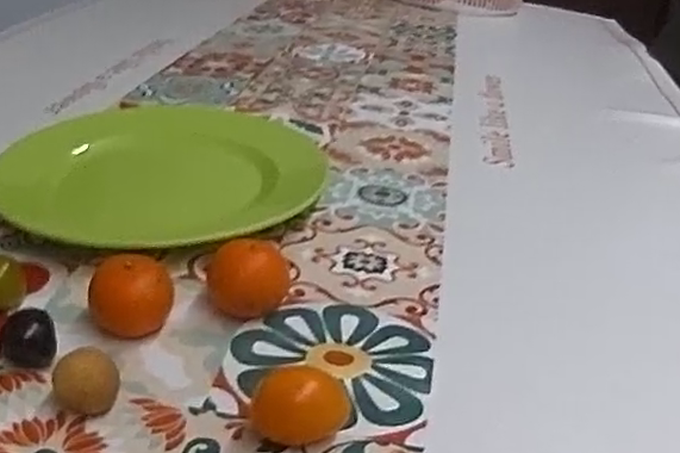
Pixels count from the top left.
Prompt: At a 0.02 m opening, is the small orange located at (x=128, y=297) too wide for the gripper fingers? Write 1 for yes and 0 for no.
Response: 1

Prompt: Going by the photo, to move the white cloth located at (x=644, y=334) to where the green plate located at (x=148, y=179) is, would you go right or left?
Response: left

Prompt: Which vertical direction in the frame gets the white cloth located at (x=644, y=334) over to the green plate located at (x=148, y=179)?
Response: up

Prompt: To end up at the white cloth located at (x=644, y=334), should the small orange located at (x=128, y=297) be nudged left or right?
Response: right

